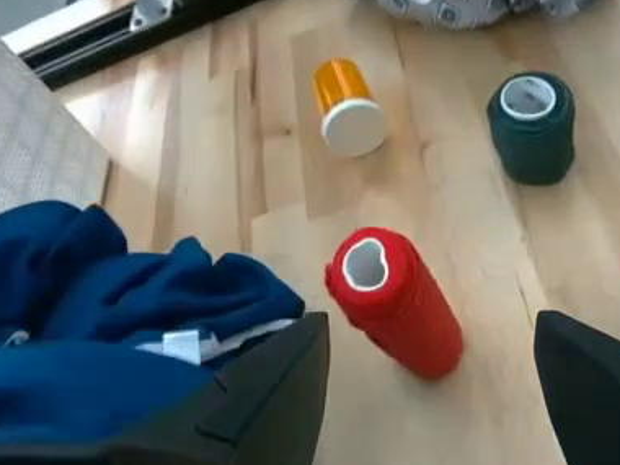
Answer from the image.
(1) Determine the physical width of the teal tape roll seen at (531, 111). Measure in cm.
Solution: 4.4cm
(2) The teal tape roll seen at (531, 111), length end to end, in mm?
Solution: 64mm
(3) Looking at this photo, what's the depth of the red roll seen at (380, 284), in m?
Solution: 0.202m
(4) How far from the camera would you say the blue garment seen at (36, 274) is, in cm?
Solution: 26.7cm
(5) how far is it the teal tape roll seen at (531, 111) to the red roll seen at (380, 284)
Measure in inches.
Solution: 5.8in
